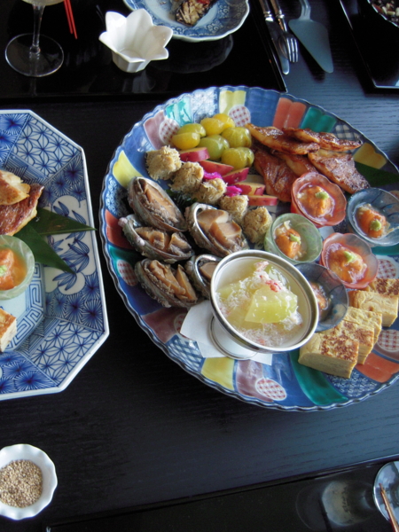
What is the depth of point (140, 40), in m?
0.742
